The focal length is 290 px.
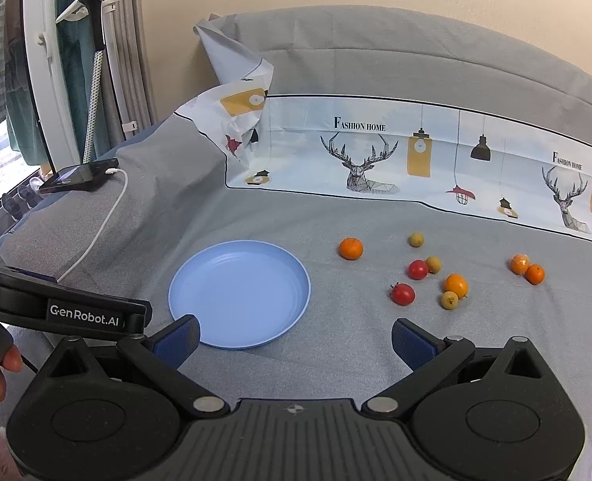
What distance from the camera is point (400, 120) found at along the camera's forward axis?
0.65 metres

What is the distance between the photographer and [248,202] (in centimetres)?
61.3

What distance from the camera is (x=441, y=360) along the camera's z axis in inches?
2.87

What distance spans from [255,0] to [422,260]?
0.87 m

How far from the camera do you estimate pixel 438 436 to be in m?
0.04

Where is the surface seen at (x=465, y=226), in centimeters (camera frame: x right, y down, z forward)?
(34.6, -3.0, 53.6)

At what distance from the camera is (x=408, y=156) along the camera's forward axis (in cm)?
68.0

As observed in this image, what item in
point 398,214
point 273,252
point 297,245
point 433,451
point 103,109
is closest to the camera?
point 433,451

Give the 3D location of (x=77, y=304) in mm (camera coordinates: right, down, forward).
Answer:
(-113, 32, 120)

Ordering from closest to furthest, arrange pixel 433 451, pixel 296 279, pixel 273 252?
pixel 433 451 < pixel 296 279 < pixel 273 252

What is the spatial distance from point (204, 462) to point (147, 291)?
1.429 feet

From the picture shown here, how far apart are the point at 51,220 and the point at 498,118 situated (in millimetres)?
911

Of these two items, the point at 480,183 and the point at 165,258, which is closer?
the point at 165,258

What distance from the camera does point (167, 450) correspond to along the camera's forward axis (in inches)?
1.56

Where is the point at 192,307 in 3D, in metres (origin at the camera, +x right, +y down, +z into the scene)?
(-0.144, 0.092, 0.388)

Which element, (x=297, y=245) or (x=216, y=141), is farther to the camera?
(x=216, y=141)

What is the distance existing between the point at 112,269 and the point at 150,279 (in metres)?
0.08

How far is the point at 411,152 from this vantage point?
0.67 metres

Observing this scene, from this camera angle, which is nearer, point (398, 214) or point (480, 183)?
point (398, 214)

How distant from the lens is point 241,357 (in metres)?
0.33

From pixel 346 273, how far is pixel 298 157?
0.40 m

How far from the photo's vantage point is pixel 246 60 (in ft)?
2.08

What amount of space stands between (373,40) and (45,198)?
0.74 m
